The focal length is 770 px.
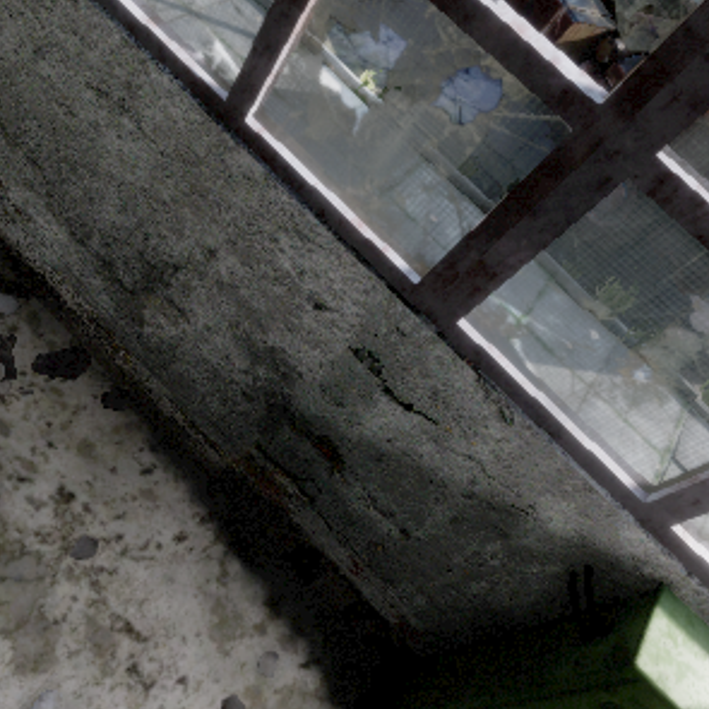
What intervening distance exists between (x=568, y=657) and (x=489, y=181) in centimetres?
656

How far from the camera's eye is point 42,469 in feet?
16.6

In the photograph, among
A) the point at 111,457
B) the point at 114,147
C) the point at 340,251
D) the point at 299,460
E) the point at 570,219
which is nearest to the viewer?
the point at 570,219

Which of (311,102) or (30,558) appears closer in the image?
(30,558)

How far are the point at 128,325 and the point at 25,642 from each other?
2.08 m

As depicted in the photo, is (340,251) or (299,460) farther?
(299,460)

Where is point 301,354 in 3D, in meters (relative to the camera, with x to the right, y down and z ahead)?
(-0.32, -0.01, 4.36)

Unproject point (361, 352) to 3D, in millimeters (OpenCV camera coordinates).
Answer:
(14, -25, 4097)

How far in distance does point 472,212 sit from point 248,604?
537 cm

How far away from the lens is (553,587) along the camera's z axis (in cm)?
433

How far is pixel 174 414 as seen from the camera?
546 cm

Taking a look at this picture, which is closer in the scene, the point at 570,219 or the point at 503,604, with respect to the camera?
the point at 570,219

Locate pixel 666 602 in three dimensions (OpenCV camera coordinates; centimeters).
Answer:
(139, 112, 383)

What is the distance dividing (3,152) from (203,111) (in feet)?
6.34

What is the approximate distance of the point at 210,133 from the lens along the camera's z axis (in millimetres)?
3789

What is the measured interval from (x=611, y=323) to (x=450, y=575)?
518cm

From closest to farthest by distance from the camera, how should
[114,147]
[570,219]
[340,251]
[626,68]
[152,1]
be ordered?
[570,219], [340,251], [114,147], [152,1], [626,68]

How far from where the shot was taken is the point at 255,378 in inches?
185

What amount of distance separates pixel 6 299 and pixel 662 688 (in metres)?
4.72

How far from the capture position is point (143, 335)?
201 inches

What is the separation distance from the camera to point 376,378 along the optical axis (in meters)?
4.15

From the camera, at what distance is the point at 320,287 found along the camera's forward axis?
3.99 meters

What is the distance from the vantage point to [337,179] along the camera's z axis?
8171 mm
